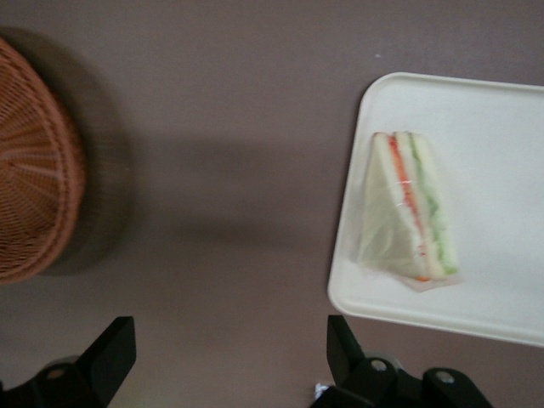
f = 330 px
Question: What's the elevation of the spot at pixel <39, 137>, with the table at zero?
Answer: 1.5 cm

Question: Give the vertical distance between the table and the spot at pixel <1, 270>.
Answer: 5.4 cm

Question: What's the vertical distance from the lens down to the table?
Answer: 35.4 cm

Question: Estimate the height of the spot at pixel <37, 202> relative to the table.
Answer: 2.0 cm

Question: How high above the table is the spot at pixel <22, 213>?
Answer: 2.1 cm

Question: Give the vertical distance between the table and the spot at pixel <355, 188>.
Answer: 0.0 cm

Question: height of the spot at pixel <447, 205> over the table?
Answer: 0.0 cm

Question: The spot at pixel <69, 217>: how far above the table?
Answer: 5.9 cm

